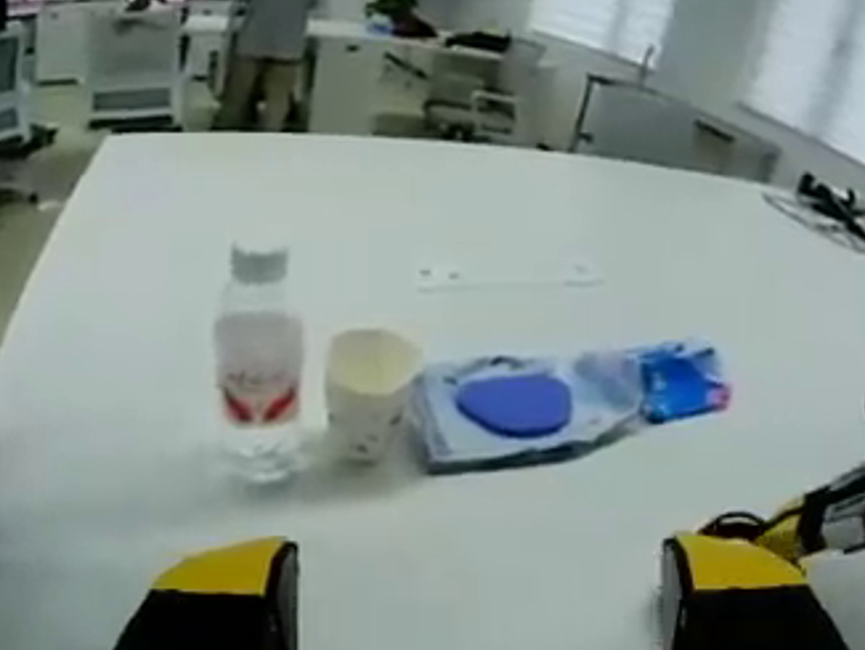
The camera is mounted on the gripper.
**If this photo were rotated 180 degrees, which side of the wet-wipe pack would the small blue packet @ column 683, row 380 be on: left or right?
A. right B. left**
B.

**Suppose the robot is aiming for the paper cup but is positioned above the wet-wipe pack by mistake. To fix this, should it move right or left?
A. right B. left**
B.

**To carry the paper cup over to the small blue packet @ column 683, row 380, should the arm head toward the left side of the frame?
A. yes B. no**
B.

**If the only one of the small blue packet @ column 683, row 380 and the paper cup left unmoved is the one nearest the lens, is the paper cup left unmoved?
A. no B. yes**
B.

